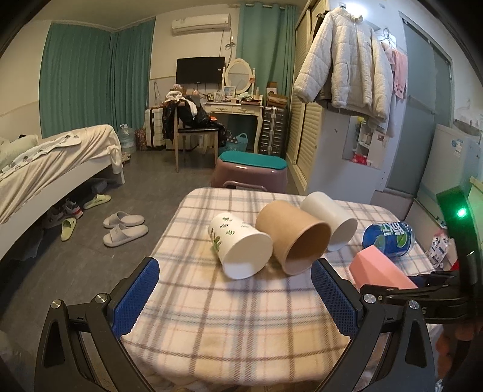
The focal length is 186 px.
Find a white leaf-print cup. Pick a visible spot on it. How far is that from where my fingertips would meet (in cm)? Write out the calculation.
Where the fingertips would meet: pixel (234, 255), depth ≈ 13.1 cm
White leaf-print cup: pixel (242, 244), depth ≈ 21.2 cm
Ahead = object depth - fingertip depth = 21.2 - 13.1 = 8.1 cm
Right of the fingertips ≈ 0.9 cm
Down from the fingertips ≈ 1.0 cm
Total distance = √(ahead² + right² + down²) = √(8.1² + 0.9² + 1.0²) = 8.2 cm
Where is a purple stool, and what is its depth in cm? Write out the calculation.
Location: (251, 172)
Opposite edges: (215, 167), (287, 174)
Size in pixels = √((287 - 215)² + (174 - 167)²) = 72 px
Physical size ≈ 31.7 cm
Depth = focal length × physical size / size in pixels = 186 × 31.7 / 72 = 81.9 cm
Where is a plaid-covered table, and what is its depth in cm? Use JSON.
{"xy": [242, 326], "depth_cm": 17.7}
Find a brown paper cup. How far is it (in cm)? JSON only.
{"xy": [296, 238], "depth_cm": 20.4}
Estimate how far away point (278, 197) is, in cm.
43.7
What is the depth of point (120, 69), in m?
2.20
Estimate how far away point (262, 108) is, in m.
2.04
